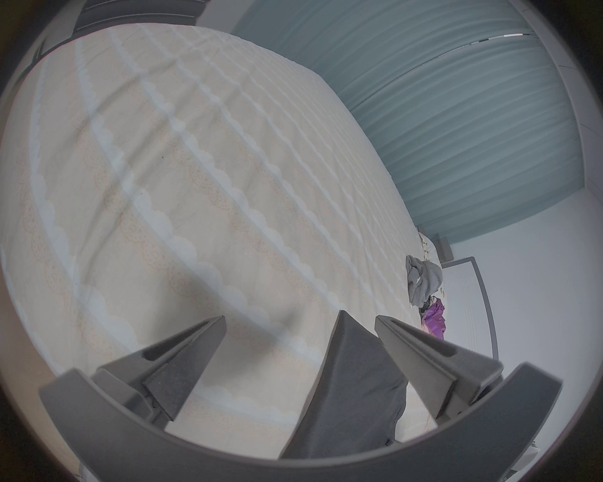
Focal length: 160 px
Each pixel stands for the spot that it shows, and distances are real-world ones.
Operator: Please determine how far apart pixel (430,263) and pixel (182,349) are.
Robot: 0.745 meters
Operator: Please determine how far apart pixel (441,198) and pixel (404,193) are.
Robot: 0.375 meters
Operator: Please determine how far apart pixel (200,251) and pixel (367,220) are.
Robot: 0.366 meters
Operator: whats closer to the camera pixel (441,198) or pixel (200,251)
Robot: pixel (200,251)
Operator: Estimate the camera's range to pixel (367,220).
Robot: 0.385 meters
